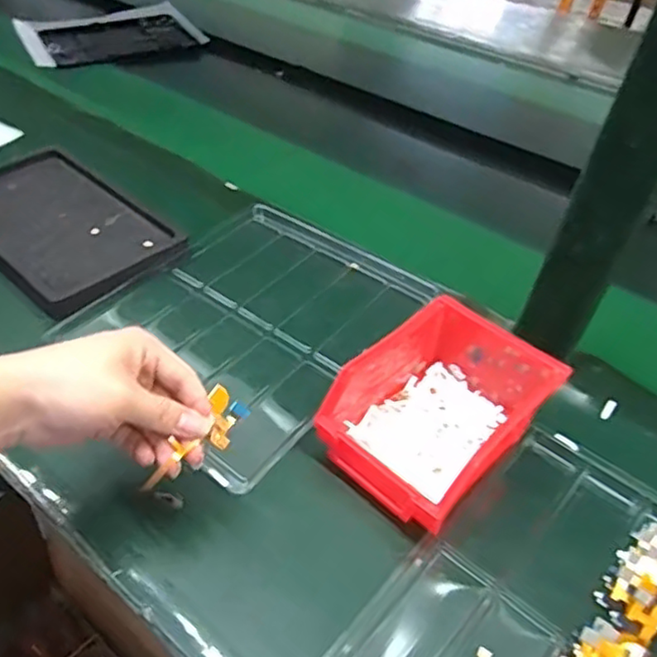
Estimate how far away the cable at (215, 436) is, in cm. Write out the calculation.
Opposite edges: (227, 390), (141, 491)
True size ~ 8.1 cm
Apparent size = sqrt((227 - 141)**2 + (491 - 390)**2) = 133 px
Focal length ~ 650 px
Depth = focal length * true size / apparent size = 650 * 8.1 / 133 = 39.6 cm
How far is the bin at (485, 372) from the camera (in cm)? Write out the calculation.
Opposite edges: (497, 325), (359, 487)
True size ~ 14.8 cm
Apparent size = sqrt((497 - 359)**2 + (487 - 325)**2) = 213 px
Depth = focal length * true size / apparent size = 650 * 14.8 / 213 = 45.2 cm
